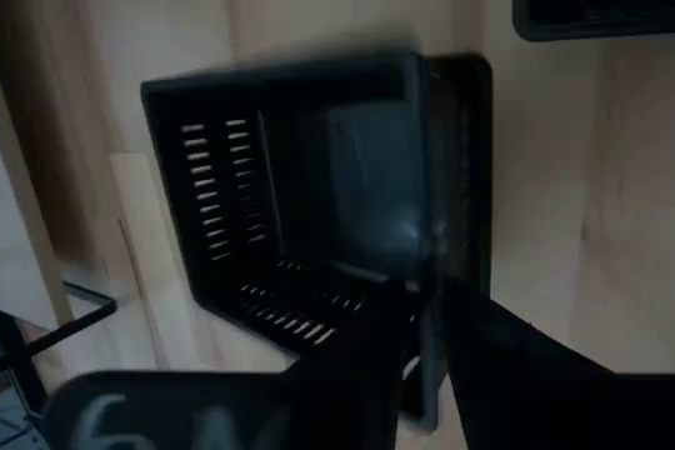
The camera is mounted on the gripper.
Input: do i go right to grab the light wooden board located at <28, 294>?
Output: no
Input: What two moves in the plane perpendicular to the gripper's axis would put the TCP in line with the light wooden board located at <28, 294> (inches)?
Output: 11.9 inches left and 4.1 inches down.
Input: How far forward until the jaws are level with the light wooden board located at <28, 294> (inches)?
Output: 7.3 inches forward.
